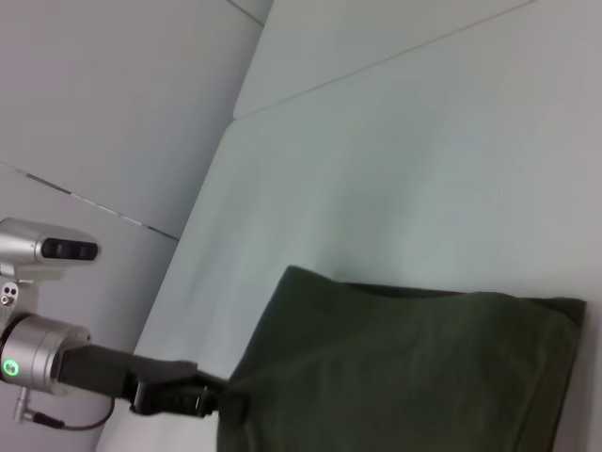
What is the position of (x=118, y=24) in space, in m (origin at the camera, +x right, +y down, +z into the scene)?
(-0.284, -0.308, 0.870)

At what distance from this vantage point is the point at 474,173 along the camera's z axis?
0.409 meters

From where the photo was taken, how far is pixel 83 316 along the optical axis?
86.1 cm

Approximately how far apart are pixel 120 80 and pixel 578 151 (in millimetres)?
717

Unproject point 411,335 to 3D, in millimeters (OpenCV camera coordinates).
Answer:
(70, 73, 383)

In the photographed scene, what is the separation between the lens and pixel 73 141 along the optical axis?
84.9 centimetres

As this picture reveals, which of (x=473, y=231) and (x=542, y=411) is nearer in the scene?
(x=542, y=411)

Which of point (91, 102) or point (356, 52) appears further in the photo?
point (91, 102)

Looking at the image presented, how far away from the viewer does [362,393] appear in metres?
0.394

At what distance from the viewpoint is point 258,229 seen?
0.668 meters

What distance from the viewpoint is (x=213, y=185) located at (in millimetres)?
856

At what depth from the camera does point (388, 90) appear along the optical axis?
1.803 feet

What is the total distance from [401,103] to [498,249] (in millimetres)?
208

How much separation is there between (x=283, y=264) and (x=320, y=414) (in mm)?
197

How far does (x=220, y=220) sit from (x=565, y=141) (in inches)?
19.92

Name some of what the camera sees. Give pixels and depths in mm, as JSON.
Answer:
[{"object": "shirt", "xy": [404, 368], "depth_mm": 373}]

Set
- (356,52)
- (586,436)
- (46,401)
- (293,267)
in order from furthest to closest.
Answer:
(46,401) → (356,52) → (293,267) → (586,436)

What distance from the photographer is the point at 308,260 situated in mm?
548
